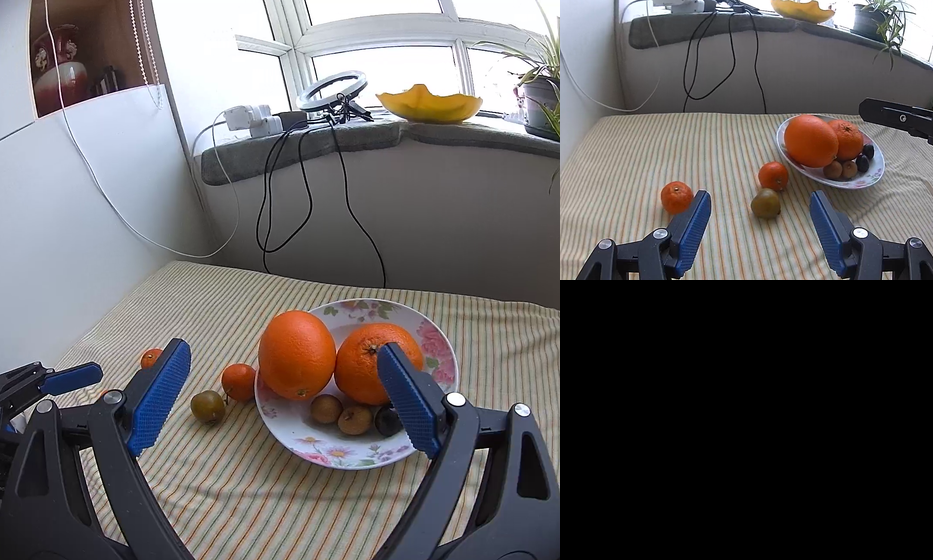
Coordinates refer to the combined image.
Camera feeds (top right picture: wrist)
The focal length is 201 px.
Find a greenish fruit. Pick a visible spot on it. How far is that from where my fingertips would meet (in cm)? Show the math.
Where the fingertips would meet: at (760, 193), depth ≈ 13.1 cm
Greenish fruit: at (765, 203), depth ≈ 20.9 cm
Forward = object depth - fingertip depth = 20.9 - 13.1 = 7.8 cm
Right of the fingertips ≈ 0.5 cm
Down from the fingertips ≈ 3.1 cm
Distance = √(forward² + right² + down²) = √(7.8² + 0.5² + 3.1²) = 8.4 cm
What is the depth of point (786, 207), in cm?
23.5
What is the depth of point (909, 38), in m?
1.233
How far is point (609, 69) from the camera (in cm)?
36.8
